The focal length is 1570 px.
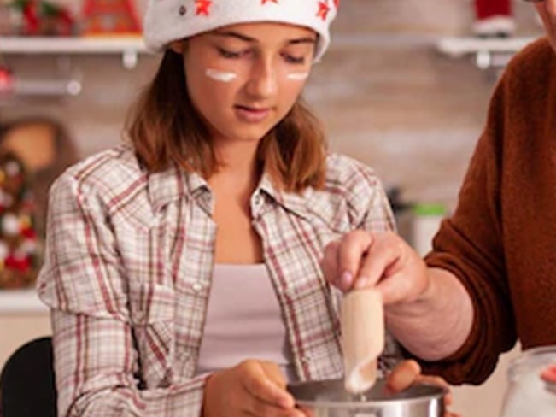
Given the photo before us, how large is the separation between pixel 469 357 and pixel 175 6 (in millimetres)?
553

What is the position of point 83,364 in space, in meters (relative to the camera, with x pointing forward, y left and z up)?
(1.71, 0.21, -0.17)

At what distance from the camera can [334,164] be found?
6.57ft

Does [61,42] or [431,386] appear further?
[61,42]

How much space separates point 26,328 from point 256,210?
200cm

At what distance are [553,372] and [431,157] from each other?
3.08 meters

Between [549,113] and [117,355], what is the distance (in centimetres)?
56

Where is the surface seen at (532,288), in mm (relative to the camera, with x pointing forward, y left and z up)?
(1740, -283, -89)

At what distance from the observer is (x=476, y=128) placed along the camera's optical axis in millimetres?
4311

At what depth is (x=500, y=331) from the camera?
72.1 inches

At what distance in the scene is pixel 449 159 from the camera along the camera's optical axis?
14.2 feet

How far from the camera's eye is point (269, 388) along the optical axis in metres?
1.43

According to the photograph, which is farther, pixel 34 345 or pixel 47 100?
pixel 47 100

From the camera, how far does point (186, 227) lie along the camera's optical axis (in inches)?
73.0

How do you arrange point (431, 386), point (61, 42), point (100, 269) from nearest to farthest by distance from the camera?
point (431, 386), point (100, 269), point (61, 42)

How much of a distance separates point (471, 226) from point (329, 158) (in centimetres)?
24

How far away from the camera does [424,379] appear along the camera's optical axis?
1524mm

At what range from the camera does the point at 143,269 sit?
181 cm

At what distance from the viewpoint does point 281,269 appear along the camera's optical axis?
1.87 metres

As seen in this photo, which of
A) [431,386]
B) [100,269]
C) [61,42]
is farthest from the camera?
[61,42]

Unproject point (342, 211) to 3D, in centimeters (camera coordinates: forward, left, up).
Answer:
(195, -8, 0)

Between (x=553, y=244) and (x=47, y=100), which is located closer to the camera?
(x=553, y=244)

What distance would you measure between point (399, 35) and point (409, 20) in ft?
0.17
